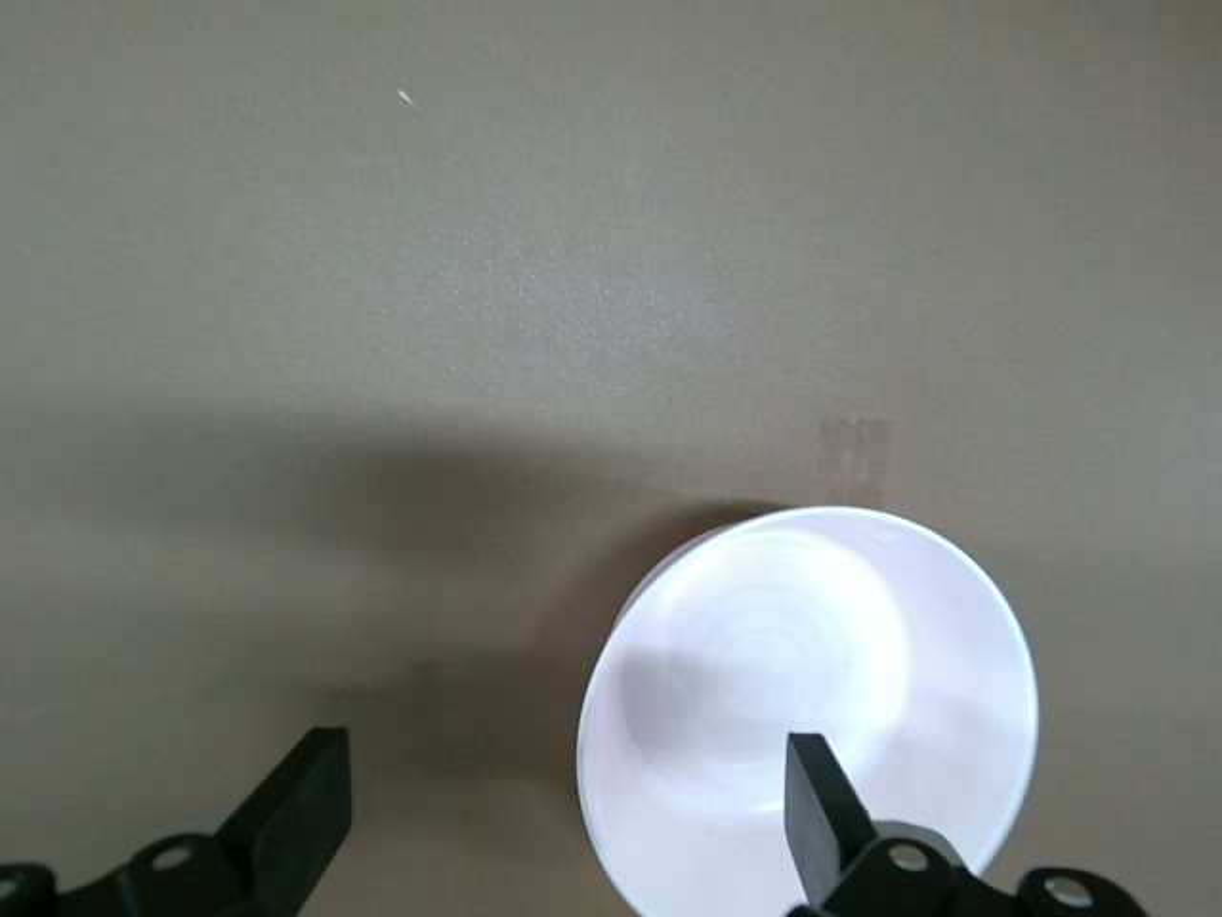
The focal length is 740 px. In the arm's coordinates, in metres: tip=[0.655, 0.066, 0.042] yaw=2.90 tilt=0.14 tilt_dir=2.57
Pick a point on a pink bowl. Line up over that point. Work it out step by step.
Pink bowl: at (812, 696)
Spot straight below the gripper: (557, 658)
Error right in the image ≈ 0.076 m
Error up in the image ≈ -0.017 m
Image right, in the arm's axes = (cos(yaw), sin(yaw)) = (cos(2.90), sin(2.90)) = (-0.971, 0.239)
Image up, in the arm's axes = (-sin(yaw), cos(yaw)) = (-0.239, -0.971)
Move = error right × image right + error up × image up = 0.076 × (-0.971, 0.239) + (-0.017) × (-0.239, -0.971) = (-0.070, 0.035) m
Target = tip + move = (0.655, 0.066) + (-0.070, 0.035) = (0.585, 0.101) m
Length of the move = √((-0.070)² + 0.035²) = 0.078 m
Lined up to begin with (within 0.02 m)? 0.078 ≥ 0.02, so no
